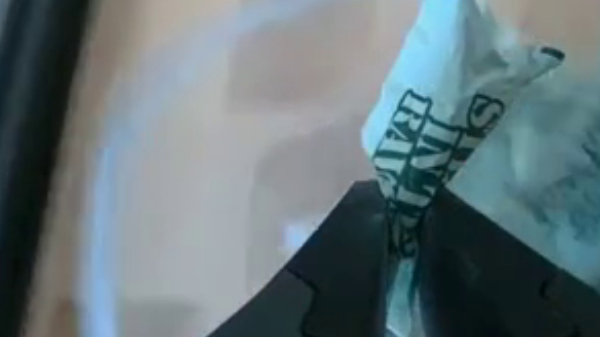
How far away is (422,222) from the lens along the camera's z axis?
0.095 meters

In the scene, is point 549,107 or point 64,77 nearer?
point 549,107

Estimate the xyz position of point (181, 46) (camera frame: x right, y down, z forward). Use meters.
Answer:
(-0.036, -0.038, 0.204)

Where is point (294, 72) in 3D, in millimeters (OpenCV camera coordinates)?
(-1, -27, 188)

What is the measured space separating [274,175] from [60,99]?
2.98 inches

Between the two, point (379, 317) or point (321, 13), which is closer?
point (379, 317)

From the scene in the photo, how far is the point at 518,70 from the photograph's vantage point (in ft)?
0.316

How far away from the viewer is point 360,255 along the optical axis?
0.079 metres

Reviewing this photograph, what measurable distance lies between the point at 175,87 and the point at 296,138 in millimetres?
44

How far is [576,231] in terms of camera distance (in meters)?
0.132

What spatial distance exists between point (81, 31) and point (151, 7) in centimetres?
2.5

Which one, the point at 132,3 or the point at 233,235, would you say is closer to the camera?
the point at 233,235

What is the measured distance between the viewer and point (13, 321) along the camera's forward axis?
18.8 cm

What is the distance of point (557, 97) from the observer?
13.5 centimetres

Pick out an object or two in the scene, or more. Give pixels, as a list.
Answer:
- clear tub (173, 134)

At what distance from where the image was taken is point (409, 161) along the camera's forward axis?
3.83 inches

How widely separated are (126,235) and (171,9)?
0.072 m

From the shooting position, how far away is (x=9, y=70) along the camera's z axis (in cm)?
20.0
